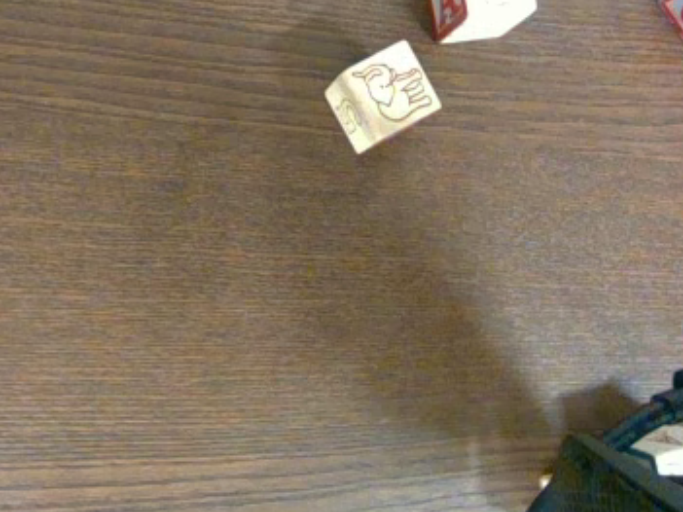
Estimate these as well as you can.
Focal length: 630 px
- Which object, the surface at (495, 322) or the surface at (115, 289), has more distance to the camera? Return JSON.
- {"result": "surface at (495, 322)"}
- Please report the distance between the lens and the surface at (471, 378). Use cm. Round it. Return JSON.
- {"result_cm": 28}
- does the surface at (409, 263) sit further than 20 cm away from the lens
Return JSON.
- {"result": true}
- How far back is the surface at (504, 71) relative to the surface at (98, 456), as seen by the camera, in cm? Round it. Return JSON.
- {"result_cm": 6}
